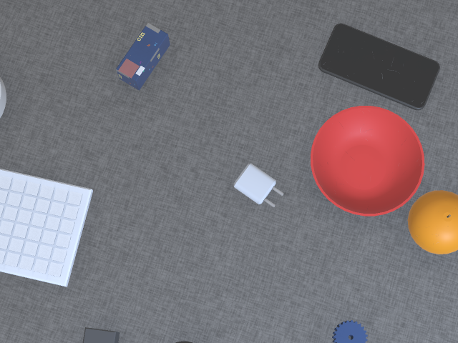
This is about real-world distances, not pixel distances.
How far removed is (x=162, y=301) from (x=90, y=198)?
0.166 metres

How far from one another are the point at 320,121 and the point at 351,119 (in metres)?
0.047

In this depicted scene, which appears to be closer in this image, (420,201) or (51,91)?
(420,201)

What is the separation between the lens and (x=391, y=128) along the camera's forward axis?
1.127 meters

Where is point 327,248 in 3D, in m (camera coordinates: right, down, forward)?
(0.128, 0.100, 1.115)

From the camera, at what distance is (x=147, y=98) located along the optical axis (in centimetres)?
116.2

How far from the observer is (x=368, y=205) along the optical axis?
1.110 m

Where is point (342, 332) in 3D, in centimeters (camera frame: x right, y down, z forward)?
(14.1, 20.1, 106.9)

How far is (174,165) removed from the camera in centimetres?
114.1

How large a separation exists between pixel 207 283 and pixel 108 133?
0.789 feet

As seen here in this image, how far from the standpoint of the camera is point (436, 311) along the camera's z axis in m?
1.097

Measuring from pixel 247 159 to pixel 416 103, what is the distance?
0.239 metres

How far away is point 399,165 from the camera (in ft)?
3.704

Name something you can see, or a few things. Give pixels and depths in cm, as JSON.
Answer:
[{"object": "box", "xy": [143, 56], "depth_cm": 113.3}, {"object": "gear", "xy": [351, 331], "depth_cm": 106.9}]

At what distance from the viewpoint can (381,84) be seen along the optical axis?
1.157 m

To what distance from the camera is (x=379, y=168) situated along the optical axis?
113.5 cm

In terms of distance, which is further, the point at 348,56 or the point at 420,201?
the point at 348,56
